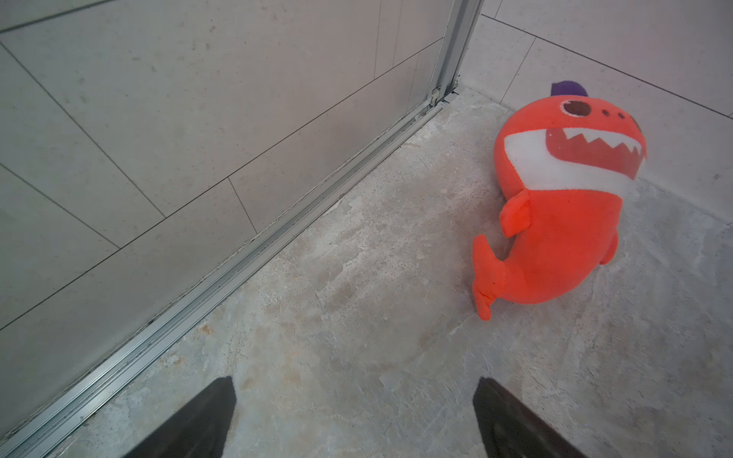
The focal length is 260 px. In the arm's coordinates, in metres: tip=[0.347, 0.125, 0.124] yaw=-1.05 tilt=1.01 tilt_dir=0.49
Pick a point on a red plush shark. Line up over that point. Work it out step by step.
Red plush shark: pixel (563, 206)
Going straight down, the gripper lands at: (344, 399)
Gap right in the image ≈ 0.173 m
Gap up in the image ≈ 0.123 m
Image right, in the arm's axes = (cos(yaw), sin(yaw)) = (cos(-1.05), sin(-1.05)) = (0.498, -0.867)
Image up, in the arm's axes = (-sin(yaw), cos(yaw)) = (0.867, 0.498)
Move = gap right × image right + gap up × image up = 0.173 × (0.498, -0.867) + 0.123 × (0.867, 0.498) = (0.193, -0.089) m
New position = tip + move = (0.347, 0.125) + (0.193, -0.089) = (0.540, 0.036) m
Distance to move = √(0.193² + (-0.089)²) = 0.213 m
Lined up to begin with (within 0.02 m)? 0.213 ≥ 0.02, so no
